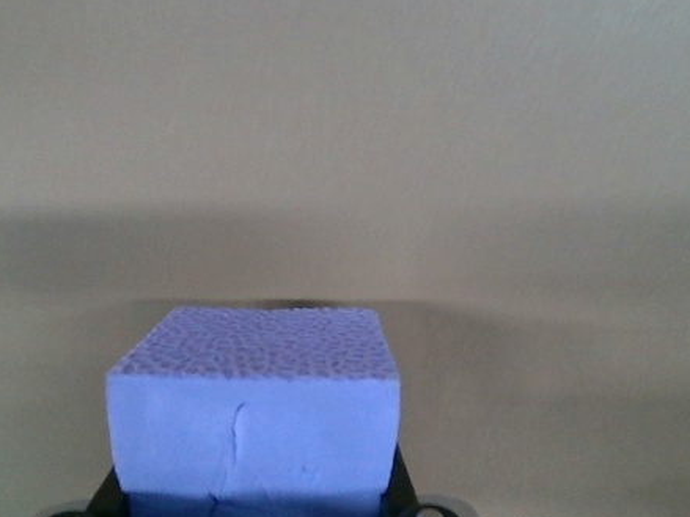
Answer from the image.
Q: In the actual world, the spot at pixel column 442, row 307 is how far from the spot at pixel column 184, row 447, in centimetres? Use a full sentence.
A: The distance from the spot at pixel column 442, row 307 to the spot at pixel column 184, row 447 is 11 cm.
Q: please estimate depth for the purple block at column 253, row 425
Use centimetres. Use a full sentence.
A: The camera sees the purple block at column 253, row 425 at a depth of 12 cm.
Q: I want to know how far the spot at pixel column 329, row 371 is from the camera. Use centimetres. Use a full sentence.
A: The distance from the camera to the spot at pixel column 329, row 371 is 12 cm.
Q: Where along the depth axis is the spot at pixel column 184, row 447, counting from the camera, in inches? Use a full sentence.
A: The depth of the spot at pixel column 184, row 447 is 5 in.
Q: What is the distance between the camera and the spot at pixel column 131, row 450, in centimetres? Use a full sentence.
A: Looking through the camera, the spot at pixel column 131, row 450 is about 12 cm away.
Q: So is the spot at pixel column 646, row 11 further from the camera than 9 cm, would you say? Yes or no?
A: yes
